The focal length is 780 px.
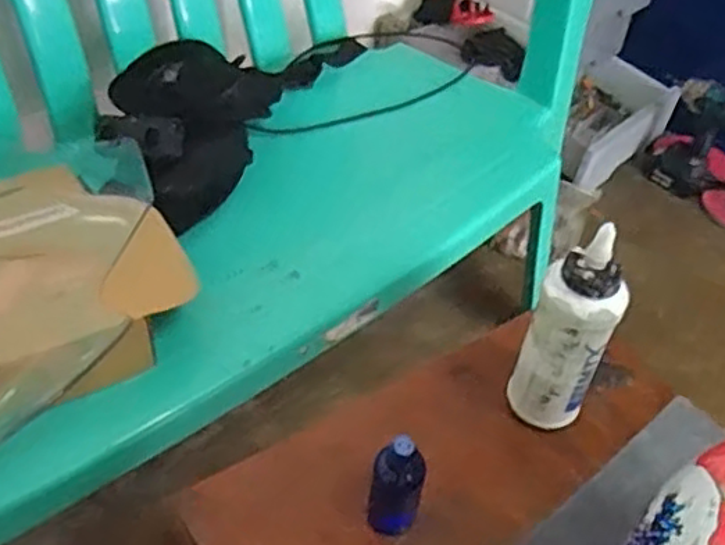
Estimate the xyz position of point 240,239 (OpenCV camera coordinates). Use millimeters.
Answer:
(-137, -38, 889)

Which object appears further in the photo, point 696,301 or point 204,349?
point 696,301

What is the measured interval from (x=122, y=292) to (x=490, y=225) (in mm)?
457

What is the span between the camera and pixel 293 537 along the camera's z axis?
567mm

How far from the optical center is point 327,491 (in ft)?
1.936

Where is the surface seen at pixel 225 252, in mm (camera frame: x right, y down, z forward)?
(-151, -23, 868)

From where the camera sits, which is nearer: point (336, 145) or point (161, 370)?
point (161, 370)

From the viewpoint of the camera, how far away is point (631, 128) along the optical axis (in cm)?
152.8

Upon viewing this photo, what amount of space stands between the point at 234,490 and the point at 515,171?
22.99 inches

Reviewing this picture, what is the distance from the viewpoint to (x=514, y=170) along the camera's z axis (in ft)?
3.273

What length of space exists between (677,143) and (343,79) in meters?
0.807

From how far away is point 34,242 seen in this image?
0.779 metres

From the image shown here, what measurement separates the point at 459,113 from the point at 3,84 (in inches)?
23.28

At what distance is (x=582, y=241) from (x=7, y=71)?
101.4 centimetres

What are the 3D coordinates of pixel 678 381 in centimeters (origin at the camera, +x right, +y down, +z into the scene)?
(51.4, 17.7, 125.4)

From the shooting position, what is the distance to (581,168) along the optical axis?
148.4cm

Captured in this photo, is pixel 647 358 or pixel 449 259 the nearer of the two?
pixel 449 259

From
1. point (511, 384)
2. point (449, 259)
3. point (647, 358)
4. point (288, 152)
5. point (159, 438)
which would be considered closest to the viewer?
point (511, 384)

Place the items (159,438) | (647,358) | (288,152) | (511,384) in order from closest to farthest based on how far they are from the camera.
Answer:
(511,384), (159,438), (288,152), (647,358)

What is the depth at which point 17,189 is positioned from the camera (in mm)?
808

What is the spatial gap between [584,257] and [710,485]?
0.193 metres

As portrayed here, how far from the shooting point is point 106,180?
0.925 meters

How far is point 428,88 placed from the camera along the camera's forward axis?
1.125 m
